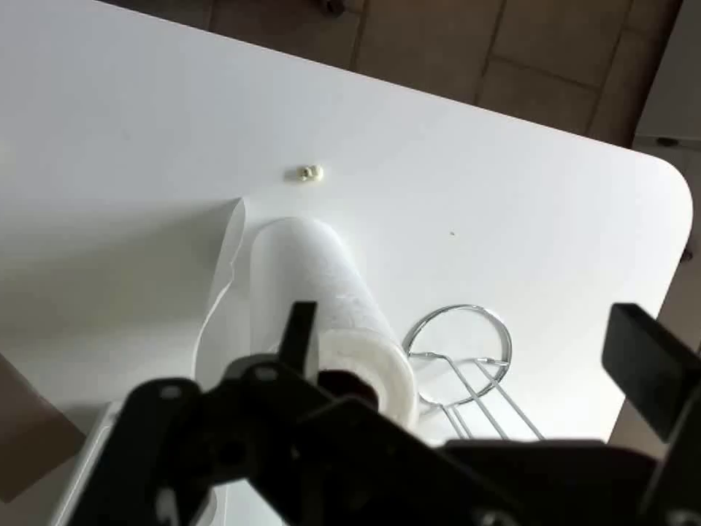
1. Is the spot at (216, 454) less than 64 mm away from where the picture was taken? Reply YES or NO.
NO
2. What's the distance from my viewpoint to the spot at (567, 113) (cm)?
The spot at (567, 113) sits about 131.3 cm away.
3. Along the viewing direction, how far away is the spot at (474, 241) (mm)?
Close to 568 mm.
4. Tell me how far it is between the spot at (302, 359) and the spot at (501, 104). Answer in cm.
That's roughly 127.6 cm.
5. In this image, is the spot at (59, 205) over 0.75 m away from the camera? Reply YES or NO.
NO
